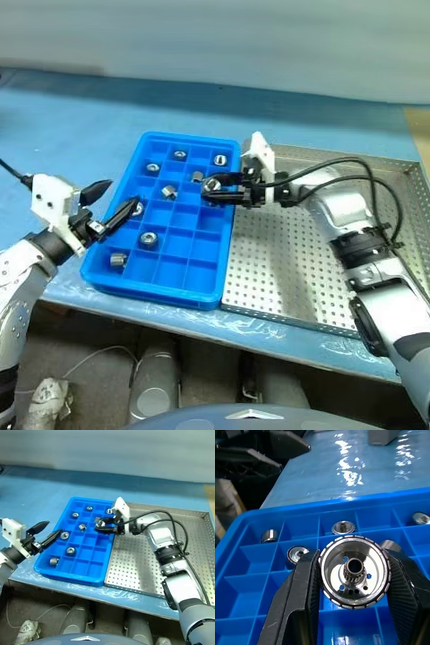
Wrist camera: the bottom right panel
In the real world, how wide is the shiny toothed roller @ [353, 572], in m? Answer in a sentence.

Measured across, the shiny toothed roller @ [353, 572] comes to 0.03m.

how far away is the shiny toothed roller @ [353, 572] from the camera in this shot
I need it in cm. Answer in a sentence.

The distance between the lens and the shiny toothed roller @ [353, 572] is 9cm.

